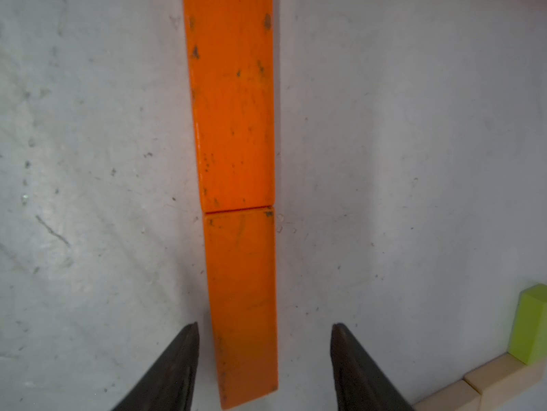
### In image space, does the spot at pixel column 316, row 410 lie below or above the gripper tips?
below

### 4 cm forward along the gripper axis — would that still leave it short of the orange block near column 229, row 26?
no

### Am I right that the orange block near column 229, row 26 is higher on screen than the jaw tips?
yes

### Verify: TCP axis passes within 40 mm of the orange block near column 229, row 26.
no

